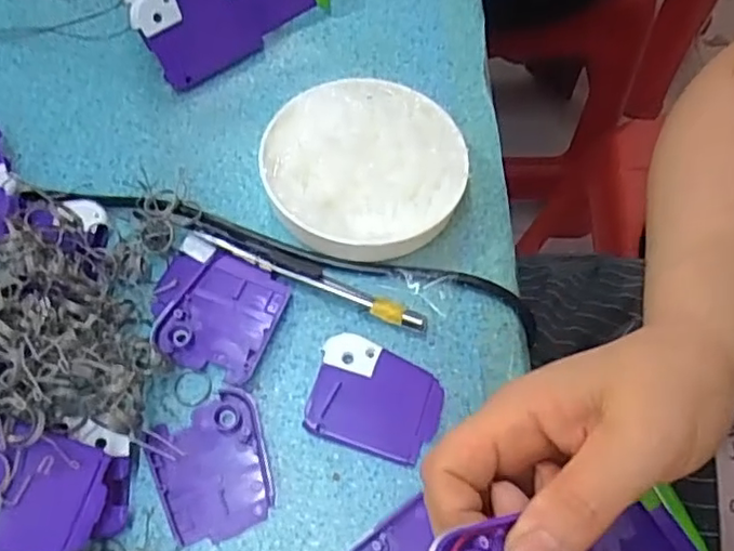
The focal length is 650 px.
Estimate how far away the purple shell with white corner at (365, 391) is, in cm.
31.4
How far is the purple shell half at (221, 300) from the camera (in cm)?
32.6
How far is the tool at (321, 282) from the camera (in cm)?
33.2
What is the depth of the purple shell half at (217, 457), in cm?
30.0
